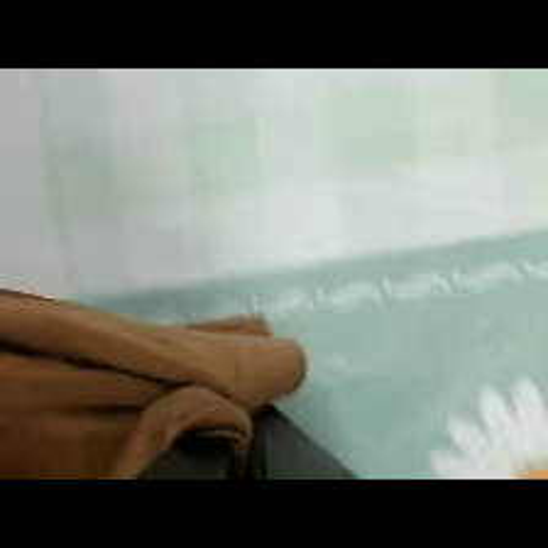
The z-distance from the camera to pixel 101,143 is 31.5 cm.
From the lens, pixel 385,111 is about 29.9 cm away.
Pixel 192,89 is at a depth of 30.7 cm.
